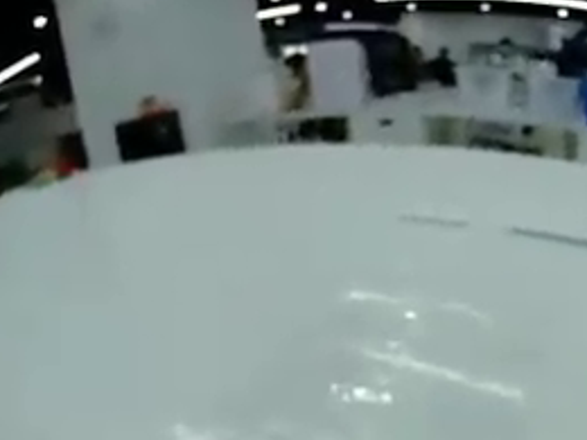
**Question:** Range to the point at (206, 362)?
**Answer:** The camera is 28.2 cm from the point at (206, 362).

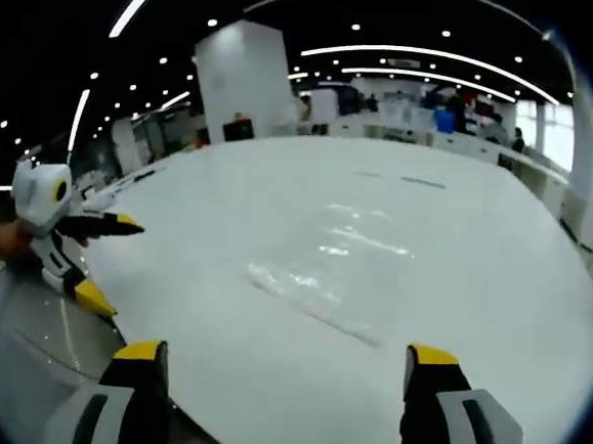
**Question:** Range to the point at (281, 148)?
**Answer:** The camera is 69.4 cm from the point at (281, 148).

